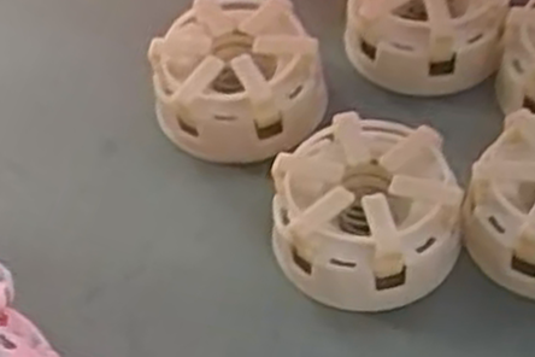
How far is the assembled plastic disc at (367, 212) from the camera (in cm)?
34.0
